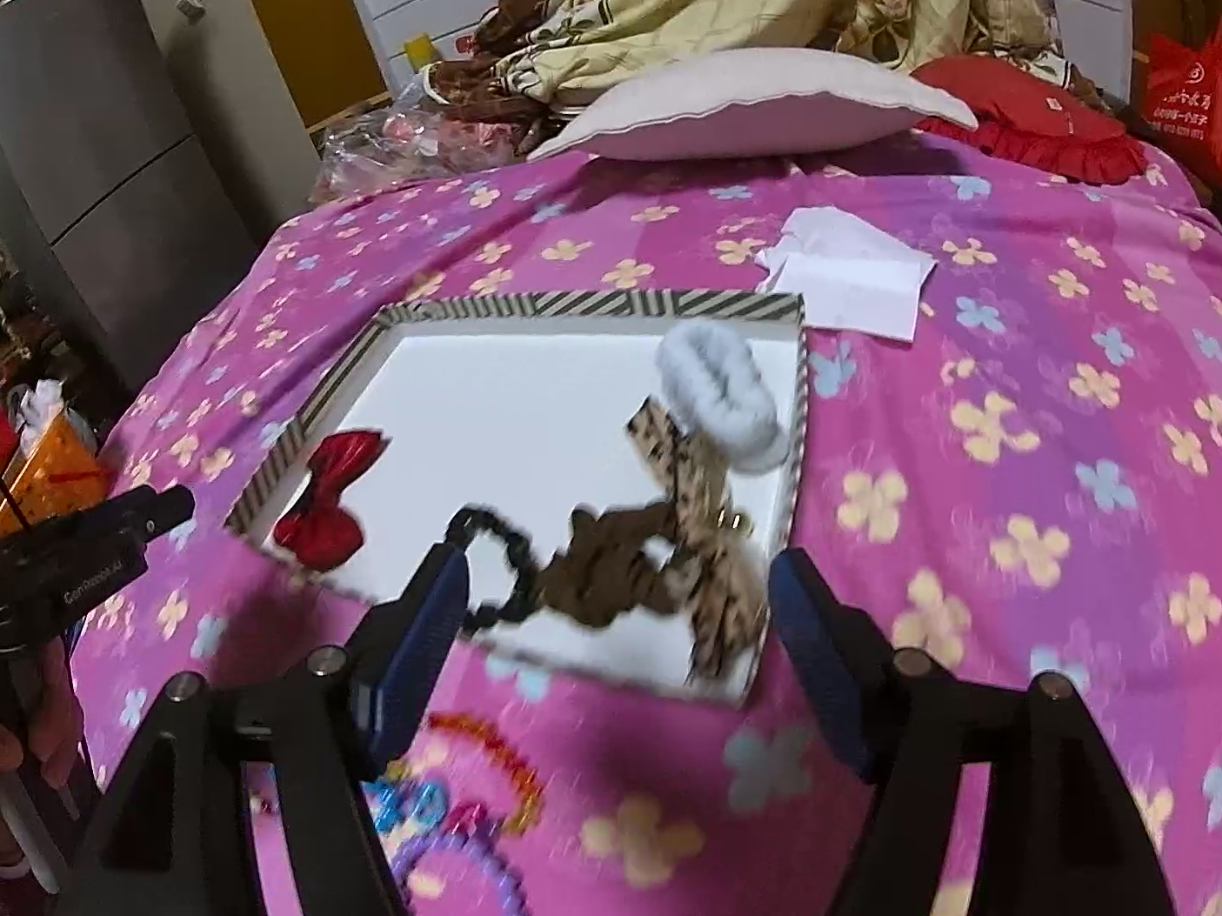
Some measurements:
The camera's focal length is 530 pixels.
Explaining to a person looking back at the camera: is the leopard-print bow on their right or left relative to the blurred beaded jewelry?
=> left
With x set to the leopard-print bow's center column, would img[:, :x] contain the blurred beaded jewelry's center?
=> yes
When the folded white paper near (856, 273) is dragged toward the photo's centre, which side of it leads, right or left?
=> left
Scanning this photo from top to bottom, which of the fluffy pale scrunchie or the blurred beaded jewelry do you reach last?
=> the blurred beaded jewelry
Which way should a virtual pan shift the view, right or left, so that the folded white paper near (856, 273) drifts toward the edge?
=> left
